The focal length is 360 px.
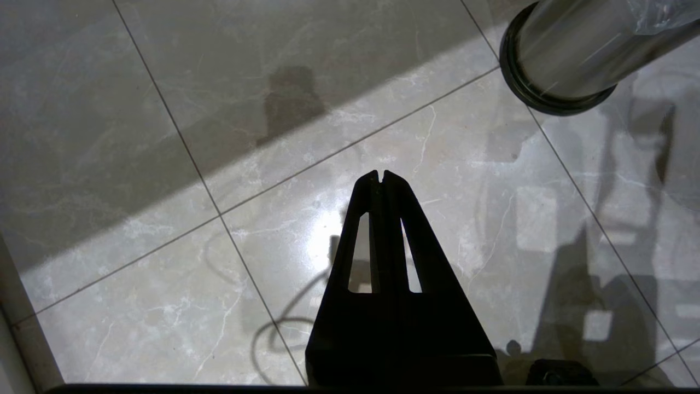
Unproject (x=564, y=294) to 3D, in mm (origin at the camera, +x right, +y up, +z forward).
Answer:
(394, -167, 650)

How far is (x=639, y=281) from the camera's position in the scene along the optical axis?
0.65 metres

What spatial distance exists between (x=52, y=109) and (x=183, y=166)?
29.0cm

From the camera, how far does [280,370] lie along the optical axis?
635mm

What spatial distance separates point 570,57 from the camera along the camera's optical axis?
0.56 m

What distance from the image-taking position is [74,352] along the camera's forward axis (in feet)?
2.12

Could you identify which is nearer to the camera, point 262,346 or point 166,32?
point 262,346

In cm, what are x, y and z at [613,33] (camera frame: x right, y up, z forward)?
(36.0, 23.3, 48.1)

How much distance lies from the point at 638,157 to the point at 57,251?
1.12 m

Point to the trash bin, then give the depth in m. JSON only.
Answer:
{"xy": [564, 65], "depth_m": 0.586}

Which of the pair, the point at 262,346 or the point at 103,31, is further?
the point at 103,31

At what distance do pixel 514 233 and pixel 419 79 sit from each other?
349 millimetres

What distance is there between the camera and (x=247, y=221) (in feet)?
2.18

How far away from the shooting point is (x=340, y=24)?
2.337 feet

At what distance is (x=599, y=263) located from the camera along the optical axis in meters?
0.66

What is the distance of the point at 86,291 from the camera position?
65.7 centimetres

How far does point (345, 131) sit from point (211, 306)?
0.41 meters
